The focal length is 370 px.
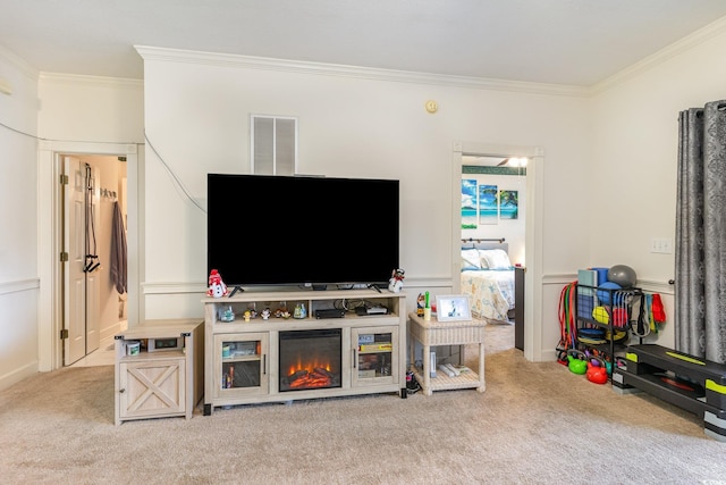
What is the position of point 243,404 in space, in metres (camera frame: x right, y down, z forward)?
(-0.88, 1.19, 2.68)

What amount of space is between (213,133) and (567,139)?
3385 mm

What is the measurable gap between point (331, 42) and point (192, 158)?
57.6 inches

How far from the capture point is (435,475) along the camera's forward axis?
1914 mm

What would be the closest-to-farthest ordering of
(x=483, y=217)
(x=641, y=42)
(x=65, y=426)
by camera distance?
(x=65, y=426) → (x=641, y=42) → (x=483, y=217)

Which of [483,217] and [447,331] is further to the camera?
[483,217]

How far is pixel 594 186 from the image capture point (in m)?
3.71

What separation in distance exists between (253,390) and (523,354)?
2747mm

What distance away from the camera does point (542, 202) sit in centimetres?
364

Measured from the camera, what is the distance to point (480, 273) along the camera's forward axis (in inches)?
216

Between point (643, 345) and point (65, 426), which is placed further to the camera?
point (643, 345)

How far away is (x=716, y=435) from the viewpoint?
2244 mm

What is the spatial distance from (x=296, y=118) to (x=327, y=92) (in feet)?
1.20

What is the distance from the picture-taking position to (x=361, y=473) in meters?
1.94

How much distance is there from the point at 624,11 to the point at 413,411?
10.1ft

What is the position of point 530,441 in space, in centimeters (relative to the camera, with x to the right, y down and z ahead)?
(102, 121, 224)

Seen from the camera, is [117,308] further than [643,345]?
Yes

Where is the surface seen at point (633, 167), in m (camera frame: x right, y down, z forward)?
(2.45, -0.68, 3.31)

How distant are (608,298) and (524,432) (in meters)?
1.53

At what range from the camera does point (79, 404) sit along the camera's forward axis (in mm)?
2713

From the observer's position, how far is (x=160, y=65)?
9.76 ft

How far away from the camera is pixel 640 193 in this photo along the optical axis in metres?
3.25

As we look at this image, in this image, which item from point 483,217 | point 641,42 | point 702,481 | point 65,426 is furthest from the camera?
point 483,217
